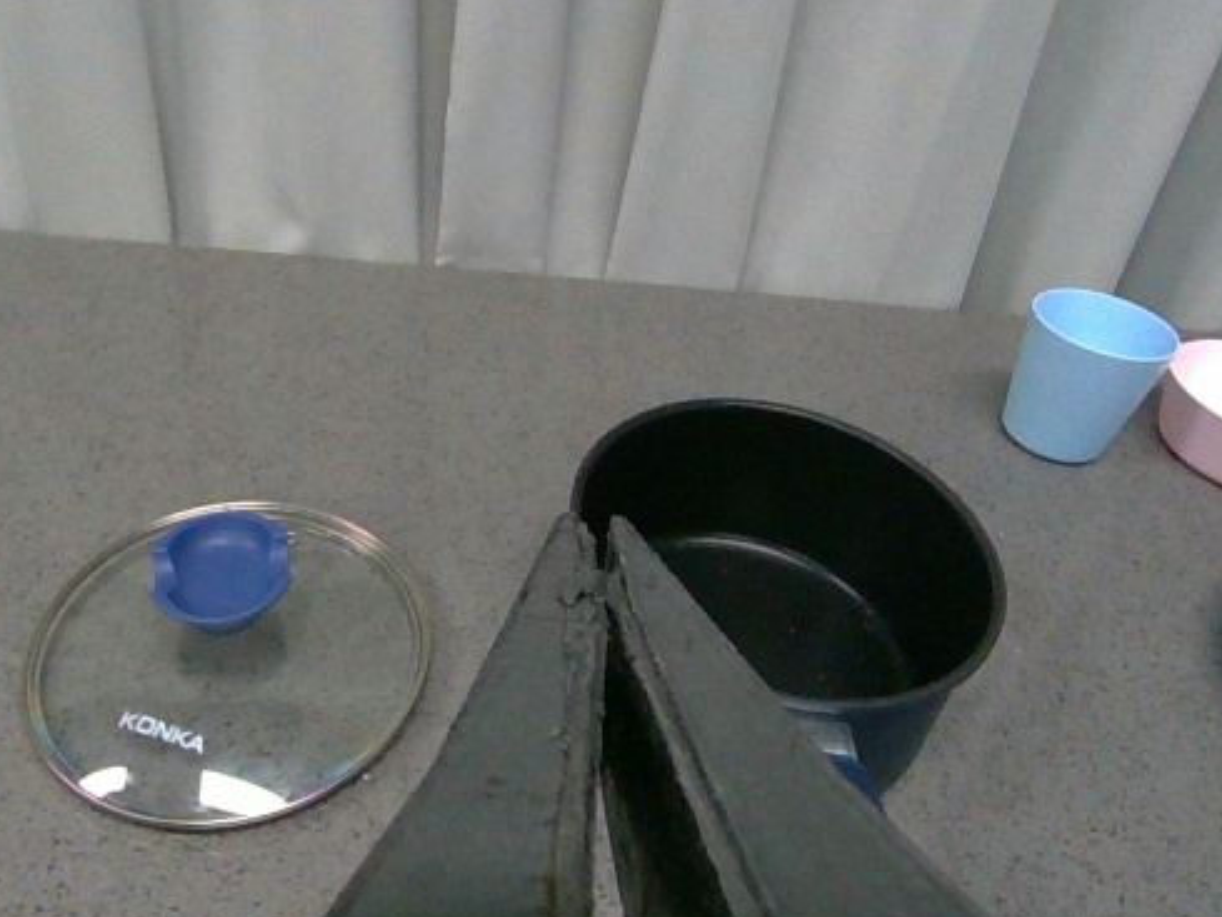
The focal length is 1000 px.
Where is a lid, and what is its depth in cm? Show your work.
Pixel: (228, 663)
Opposite edges: (26, 665), (426, 665)
Size in the image = 426 - 26 = 400 px
Physical size ≈ 16.4 cm
Distance from the camera = focal length * physical size / size in the image = 1000 * 16.4 / 400 = 41.0 cm
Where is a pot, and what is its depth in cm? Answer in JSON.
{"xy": [840, 565], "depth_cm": 46.8}
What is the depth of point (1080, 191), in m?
0.688
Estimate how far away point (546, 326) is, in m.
0.676
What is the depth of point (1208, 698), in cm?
44.6
